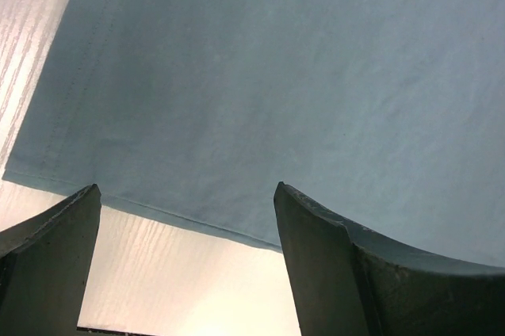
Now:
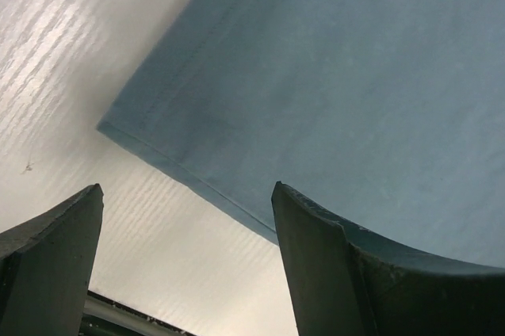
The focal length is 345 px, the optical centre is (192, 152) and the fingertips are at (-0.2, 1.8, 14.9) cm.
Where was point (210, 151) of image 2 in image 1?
[116, 169]
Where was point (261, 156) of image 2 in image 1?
[165, 161]
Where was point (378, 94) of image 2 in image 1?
[255, 77]
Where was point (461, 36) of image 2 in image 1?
[310, 9]
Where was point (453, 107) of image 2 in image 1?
[329, 69]
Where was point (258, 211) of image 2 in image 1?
[182, 210]
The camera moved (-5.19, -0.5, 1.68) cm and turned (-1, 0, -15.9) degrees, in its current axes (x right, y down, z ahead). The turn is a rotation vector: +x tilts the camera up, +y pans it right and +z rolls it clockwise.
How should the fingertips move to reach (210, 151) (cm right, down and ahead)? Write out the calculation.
Match in image 1: (116, 169)
Lens distortion: small
Corrected for the turn = (116, 169) rotated by (1, 0, 15.9) degrees = (115, 142)
Parallax in x = 115 - 210 = -95 px
Pixels from centre = 115 - 192 = -77 px
Depth = (focal length × move right - pixels from centre × move ahead) / parallax = (345 × (-5.19) - (-77) × 1.68) / (-95) = (-1790.55 - (-129.36)) / (-95) = -1661.19 / (-95) = 17.5 cm
Right of the camera = (x - centre x) × depth / focal length = (210 - 192) × 17.5 / 345 = 0.9 cm
Down from the camera = (y - centre y) × depth / focal length = (151 - 152) × 17.5 / 345 = -0.1 cm
From the fingertips = (right, down, depth) - fingertips = (0.9, -0.1, 17.5) - (-0.2, 1.8, 14.9) = (1.1, -1.9, 2.6) cm
Between the fingers? no
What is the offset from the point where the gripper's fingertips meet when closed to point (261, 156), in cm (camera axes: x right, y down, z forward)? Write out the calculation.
Match in image 1: (165, 161)
Lens distortion: small
Corrected for the turn = (165, 161) rotated by (1, 0, 15.9) degrees = (164, 147)
Parallax in x = 164 - 261 = -97 px
Pixels from centre = 164 - 192 = -28 px
Depth = (focal length × move right - pixels from centre × move ahead) / parallax = (345 × (-5.19) - (-28) × 1.68) / (-97) = (-1790.55 - (-47.04)) / (-97) = -1743.51 / (-97) = 18.0 cm
Right of the camera = (x - centre x) × depth / focal length = (261 - 192) × 18.0 / 345 = 3.6 cm
Down from the camera = (y - centre y) × depth / focal length = (156 - 152) × 18.0 / 345 = 0.2 cm
From the fingertips = (right, down, depth) - fingertips = (3.6, 0.2, 18.0) - (-0.2, 1.8, 14.9) = (3.8, -1.6, 3.1) cm
Between the fingers? no
